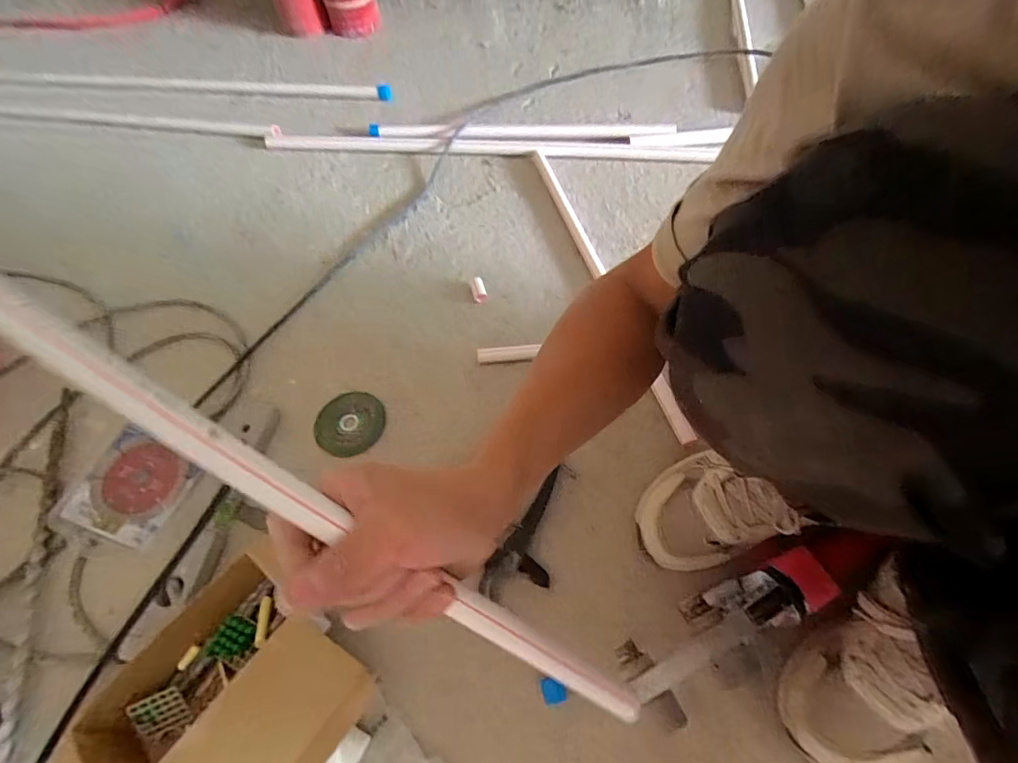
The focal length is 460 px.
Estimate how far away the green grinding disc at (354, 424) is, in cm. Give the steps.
Edges: (313, 424), (386, 424)
Physical size ≈ 9.8 cm
Apparent size = 386 - 313 = 73 px
Depth = focal length × physical size / apparent size = 460 × 9.8 / 73 = 61.8 cm
